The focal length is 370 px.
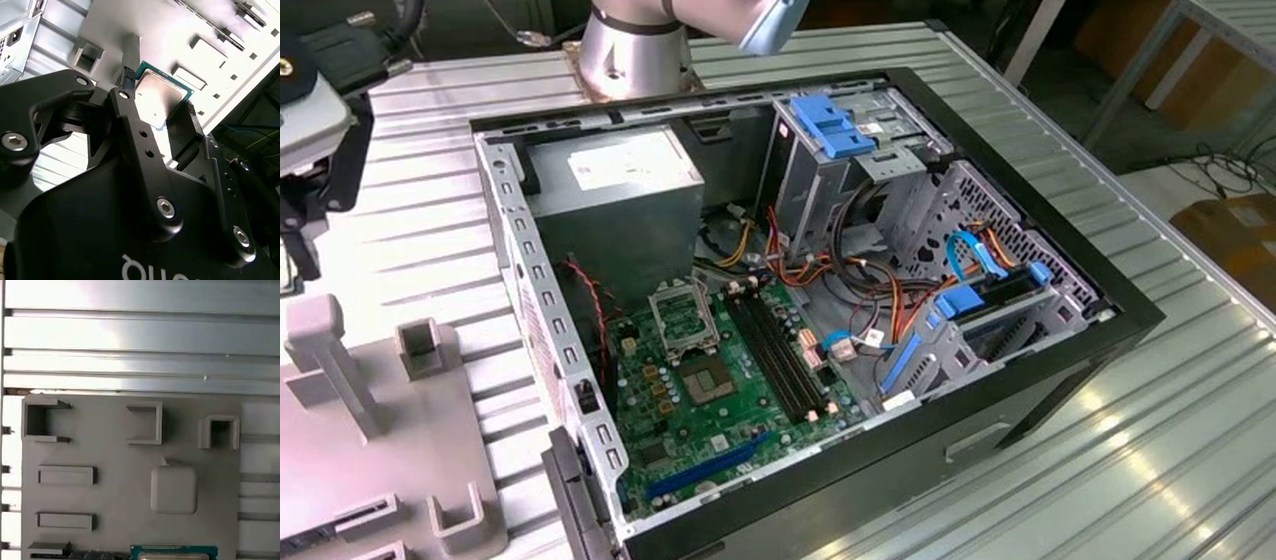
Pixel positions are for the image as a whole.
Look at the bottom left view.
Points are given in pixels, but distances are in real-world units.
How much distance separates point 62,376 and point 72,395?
25 millimetres

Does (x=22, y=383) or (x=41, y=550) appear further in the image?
(x=22, y=383)

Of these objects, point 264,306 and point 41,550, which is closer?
point 41,550

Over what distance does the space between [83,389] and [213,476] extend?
6.18 inches

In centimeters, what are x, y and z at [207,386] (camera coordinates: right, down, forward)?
(6.8, -3.3, 37.0)

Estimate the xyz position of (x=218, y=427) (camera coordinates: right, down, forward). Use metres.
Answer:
(0.075, 0.007, 0.350)

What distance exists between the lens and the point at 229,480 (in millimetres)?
357

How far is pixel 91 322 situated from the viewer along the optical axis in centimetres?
38.3

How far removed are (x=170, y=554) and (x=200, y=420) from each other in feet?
0.704

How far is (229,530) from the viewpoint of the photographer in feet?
1.157

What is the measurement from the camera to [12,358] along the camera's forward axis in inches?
15.22

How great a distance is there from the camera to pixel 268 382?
366mm

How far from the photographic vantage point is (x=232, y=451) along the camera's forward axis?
1.175ft

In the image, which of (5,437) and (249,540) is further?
(5,437)

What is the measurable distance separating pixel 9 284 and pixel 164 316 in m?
0.161

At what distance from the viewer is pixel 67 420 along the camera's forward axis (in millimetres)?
372

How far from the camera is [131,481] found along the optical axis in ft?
1.188
